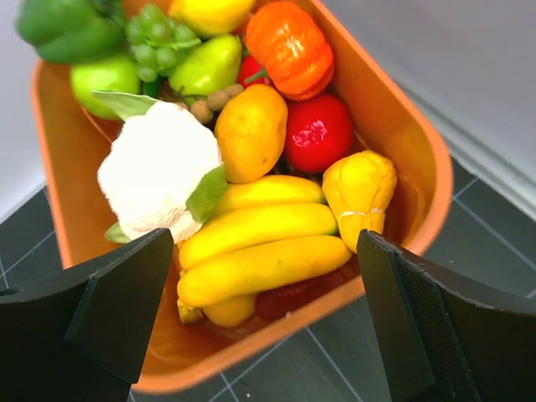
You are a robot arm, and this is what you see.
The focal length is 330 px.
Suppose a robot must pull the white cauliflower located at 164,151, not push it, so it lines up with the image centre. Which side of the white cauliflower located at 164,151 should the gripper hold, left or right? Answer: right
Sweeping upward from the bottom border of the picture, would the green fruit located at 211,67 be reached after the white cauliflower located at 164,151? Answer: yes
